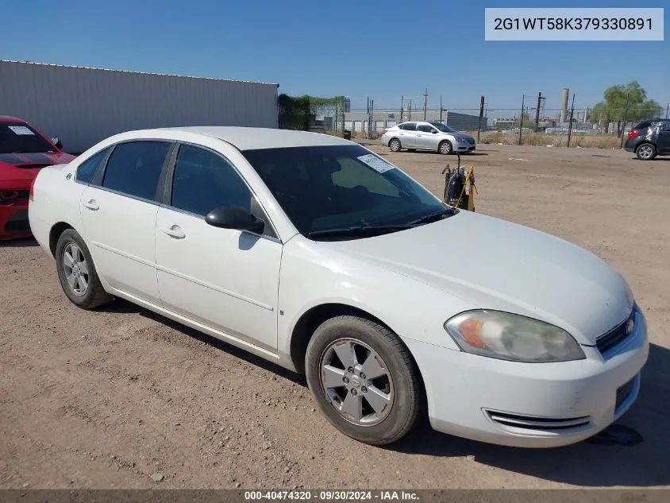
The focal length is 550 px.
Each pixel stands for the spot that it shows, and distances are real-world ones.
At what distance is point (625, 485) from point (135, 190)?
353 cm

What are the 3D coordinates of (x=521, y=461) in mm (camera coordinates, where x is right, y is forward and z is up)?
(950, 2818, -1065)

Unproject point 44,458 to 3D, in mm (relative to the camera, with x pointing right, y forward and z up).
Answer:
(-1458, 2780, -1038)

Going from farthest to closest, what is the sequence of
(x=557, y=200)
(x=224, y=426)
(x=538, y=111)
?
(x=538, y=111), (x=557, y=200), (x=224, y=426)

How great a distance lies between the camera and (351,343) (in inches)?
112

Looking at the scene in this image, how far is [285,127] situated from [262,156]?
2986 cm

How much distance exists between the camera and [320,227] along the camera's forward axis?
3225 millimetres

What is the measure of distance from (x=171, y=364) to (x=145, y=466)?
1.12 metres

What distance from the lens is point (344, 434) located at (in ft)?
9.84

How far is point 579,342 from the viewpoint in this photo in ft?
8.23

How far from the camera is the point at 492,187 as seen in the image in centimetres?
1311

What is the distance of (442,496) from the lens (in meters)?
2.56

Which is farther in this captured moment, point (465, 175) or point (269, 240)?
point (465, 175)

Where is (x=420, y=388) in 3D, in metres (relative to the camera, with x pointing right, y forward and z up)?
(0.41, 2.66, -0.66)

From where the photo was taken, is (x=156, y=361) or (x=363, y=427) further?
(x=156, y=361)

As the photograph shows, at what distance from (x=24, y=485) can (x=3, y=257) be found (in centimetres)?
470

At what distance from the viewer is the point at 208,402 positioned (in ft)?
10.9

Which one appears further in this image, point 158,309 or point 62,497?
point 158,309

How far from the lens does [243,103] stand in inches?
1115

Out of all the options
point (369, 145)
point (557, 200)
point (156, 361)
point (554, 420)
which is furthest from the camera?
point (369, 145)

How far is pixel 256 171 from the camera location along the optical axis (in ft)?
11.2

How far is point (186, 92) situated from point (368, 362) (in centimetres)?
2459

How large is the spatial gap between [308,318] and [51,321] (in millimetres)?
2603
